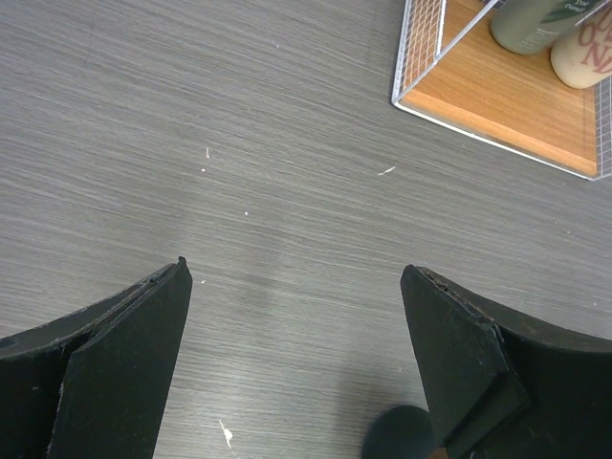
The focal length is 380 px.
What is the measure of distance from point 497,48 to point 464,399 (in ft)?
1.677

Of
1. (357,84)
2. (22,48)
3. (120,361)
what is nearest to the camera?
(120,361)

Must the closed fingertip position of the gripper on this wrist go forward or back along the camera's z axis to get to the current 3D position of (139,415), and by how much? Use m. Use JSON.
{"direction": "back", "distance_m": 0.048}

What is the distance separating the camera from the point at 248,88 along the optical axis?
37.4 cm

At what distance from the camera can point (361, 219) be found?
14.97 inches

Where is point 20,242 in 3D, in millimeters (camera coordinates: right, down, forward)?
(-223, 9, 288)

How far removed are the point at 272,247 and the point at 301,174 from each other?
0.261ft

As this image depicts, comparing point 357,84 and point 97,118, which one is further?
point 357,84

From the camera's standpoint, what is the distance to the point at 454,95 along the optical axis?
1.428 feet

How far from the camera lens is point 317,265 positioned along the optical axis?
356mm

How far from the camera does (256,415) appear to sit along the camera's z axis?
31.2 centimetres

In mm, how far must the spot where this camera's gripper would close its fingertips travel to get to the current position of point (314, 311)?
204

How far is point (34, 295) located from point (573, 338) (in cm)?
33.6

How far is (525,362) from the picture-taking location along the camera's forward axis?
7.0 cm

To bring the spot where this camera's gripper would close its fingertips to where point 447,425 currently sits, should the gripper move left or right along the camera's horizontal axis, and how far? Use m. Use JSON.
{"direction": "right", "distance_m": 0.044}

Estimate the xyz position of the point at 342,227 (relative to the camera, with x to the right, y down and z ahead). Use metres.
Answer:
(0.035, -0.004, 0.372)

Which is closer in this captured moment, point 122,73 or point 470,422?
point 470,422

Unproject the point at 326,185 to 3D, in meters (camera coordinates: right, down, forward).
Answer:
(0.020, -0.046, 0.377)

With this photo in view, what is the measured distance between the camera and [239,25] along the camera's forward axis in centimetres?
38.6

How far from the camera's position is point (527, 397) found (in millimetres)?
70

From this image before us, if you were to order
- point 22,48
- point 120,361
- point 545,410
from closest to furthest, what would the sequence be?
point 545,410, point 120,361, point 22,48

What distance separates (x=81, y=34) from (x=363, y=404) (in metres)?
0.423

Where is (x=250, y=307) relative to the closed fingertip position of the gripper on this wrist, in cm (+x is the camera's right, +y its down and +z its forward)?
(-4.7, 4.8, 18.0)

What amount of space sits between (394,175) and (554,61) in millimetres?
298

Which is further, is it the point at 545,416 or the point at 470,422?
the point at 470,422

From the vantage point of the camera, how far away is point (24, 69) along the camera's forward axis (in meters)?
0.316

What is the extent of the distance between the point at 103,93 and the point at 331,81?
8.80 inches
